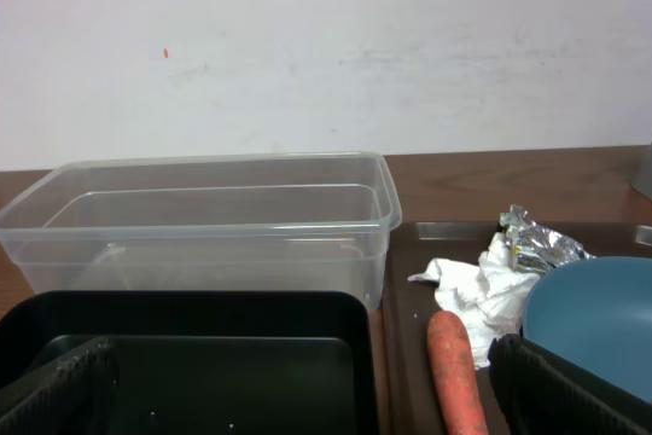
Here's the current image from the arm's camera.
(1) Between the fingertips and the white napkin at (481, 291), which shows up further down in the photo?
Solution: The fingertips.
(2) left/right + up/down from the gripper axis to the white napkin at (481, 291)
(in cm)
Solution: Right by 14 centimetres, then down by 12 centimetres.
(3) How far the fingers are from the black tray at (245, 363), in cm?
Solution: 21 centimetres.
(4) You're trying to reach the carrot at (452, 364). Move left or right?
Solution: Right.
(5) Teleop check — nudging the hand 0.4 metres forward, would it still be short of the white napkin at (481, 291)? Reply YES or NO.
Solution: NO.
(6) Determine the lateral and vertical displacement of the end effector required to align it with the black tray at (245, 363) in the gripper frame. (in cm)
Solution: Left by 4 centimetres, then down by 15 centimetres.
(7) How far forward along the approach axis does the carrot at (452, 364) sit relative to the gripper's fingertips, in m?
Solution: 0.11 metres.
